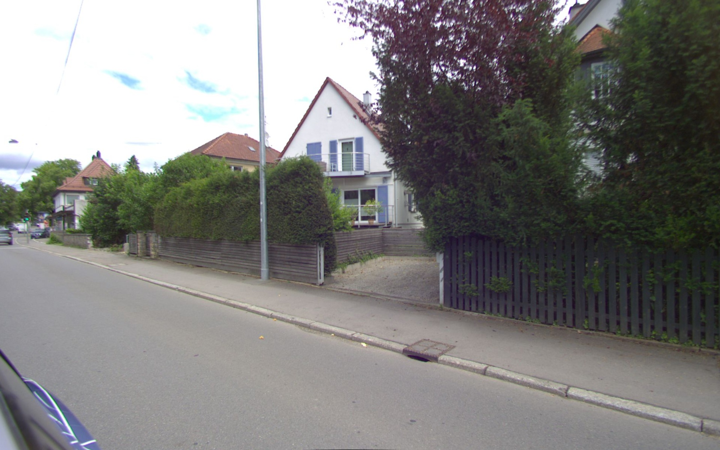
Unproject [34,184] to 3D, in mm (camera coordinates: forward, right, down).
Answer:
(65334, -55869, -6638)

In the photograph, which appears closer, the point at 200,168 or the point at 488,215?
the point at 488,215

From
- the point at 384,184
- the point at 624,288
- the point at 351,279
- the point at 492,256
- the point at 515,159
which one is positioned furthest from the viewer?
the point at 384,184

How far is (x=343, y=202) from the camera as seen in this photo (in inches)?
475

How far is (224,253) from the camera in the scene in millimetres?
12109

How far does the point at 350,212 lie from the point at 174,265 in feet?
23.5

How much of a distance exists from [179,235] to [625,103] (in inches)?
555

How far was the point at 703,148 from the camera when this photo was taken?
4.10 m

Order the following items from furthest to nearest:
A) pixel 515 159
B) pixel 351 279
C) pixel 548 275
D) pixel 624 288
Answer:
pixel 351 279, pixel 515 159, pixel 548 275, pixel 624 288

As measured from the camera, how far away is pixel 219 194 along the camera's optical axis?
1205cm

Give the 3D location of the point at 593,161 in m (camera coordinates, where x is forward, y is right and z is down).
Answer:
(4.55, 2.91, -0.73)

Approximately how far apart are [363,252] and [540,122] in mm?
8360

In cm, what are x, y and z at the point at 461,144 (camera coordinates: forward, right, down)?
(570, 162, -118)

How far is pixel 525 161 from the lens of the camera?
18.2ft

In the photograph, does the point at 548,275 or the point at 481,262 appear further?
the point at 481,262

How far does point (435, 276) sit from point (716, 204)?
21.2 ft

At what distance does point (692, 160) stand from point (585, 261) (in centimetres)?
171

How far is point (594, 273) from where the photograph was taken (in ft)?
16.8

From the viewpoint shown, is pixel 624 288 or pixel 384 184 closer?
pixel 624 288

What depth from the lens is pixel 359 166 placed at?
875 inches

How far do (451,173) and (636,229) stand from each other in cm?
256

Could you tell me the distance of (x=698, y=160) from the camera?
408 cm

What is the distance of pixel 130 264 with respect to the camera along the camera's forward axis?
591 inches
